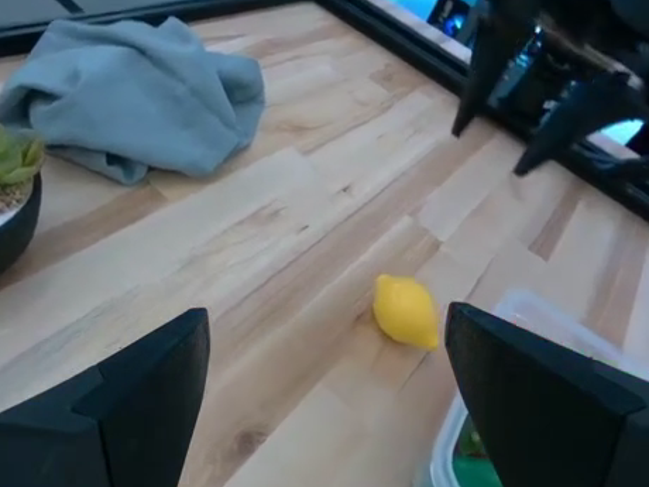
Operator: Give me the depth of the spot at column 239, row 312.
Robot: The spot at column 239, row 312 is at a depth of 315 millimetres.
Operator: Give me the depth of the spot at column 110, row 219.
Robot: The spot at column 110, row 219 is at a depth of 325 millimetres.
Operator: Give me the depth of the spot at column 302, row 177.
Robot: The spot at column 302, row 177 is at a depth of 435 millimetres.
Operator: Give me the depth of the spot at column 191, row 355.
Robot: The spot at column 191, row 355 is at a depth of 88 millimetres.
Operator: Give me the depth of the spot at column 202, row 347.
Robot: The spot at column 202, row 347 is at a depth of 97 millimetres.
